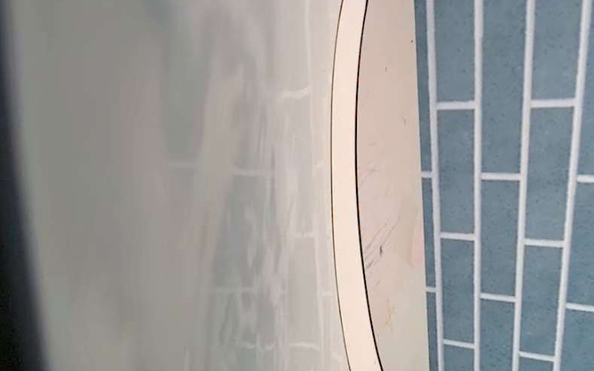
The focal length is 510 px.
Where along the depth axis is pixel (423, 260), counting from the camera? Roughly is fine.
19 inches

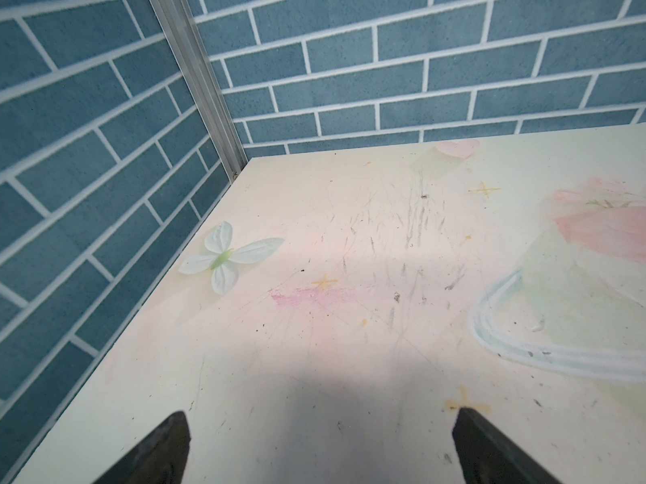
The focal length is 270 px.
Where along the depth axis is pixel (361, 142), counting from the camera? Roughly is fine.
18 inches

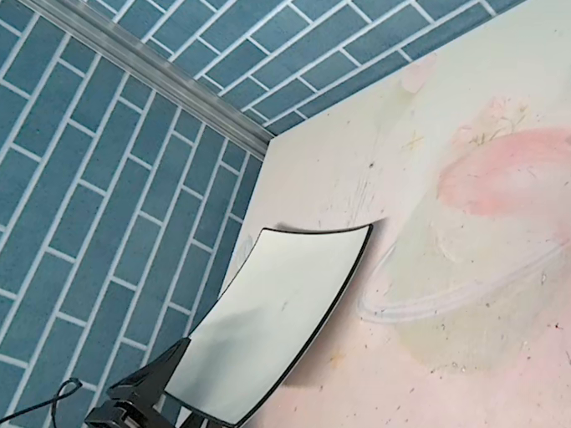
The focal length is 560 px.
Where along the depth axis is pixel (498, 5), counting from the camera? Roughly is fine.
23 inches

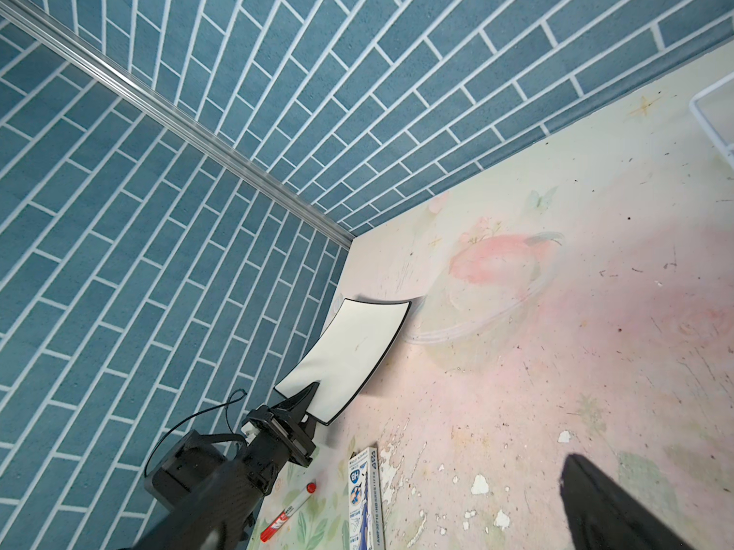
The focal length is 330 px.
Where along the depth axis is pixel (722, 506), counting from the camera? Roughly is fine.
7 inches

